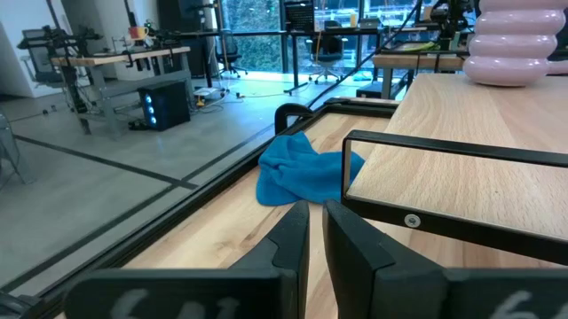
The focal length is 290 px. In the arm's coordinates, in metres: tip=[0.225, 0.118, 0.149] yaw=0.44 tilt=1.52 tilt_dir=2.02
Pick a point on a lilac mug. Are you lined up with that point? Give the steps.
Lilac mug: pixel (513, 43)
Spot straight below the gripper: (313, 255)
Error right in the picture ≈ 0.253 m
Error up in the picture ≈ 0.265 m
Picture right, in the arm's axes = (cos(yaw), sin(yaw)) = (cos(0.44), sin(0.44)) = (0.905, 0.426)
Picture up, in the arm's axes = (-sin(yaw), cos(yaw)) = (-0.426, 0.905)
Move = error right × picture right + error up × picture up = 0.253 × (0.905, 0.426) + 0.265 × (-0.426, 0.905) = (0.116, 0.348) m
New position = tip + move = (0.225, 0.118) + (0.116, 0.348) = (0.341, 0.466) m
Distance to move = √(0.116² + 0.348²) = 0.367 m
Lined up (within 0.02 m)? 0.367 ≥ 0.02, so no
